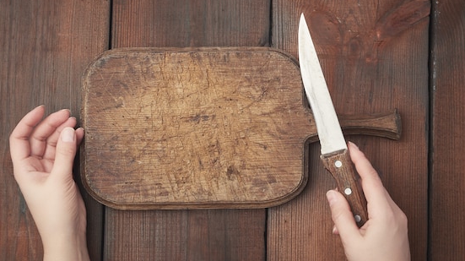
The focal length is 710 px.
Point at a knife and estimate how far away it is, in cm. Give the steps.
Pixel: (328, 127)
Edge pixels: (301, 13), (360, 226)
Apparent size = sqrt((360 - 301)**2 + (226 - 13)**2) = 221 px
Actual size ~ 23.5 cm
Distance from the camera = focal length * actual size / apparent size = 710 * 23.5 / 221 = 75.5 cm
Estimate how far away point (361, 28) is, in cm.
84.0
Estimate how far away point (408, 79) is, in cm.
83.6
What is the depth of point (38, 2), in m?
0.843
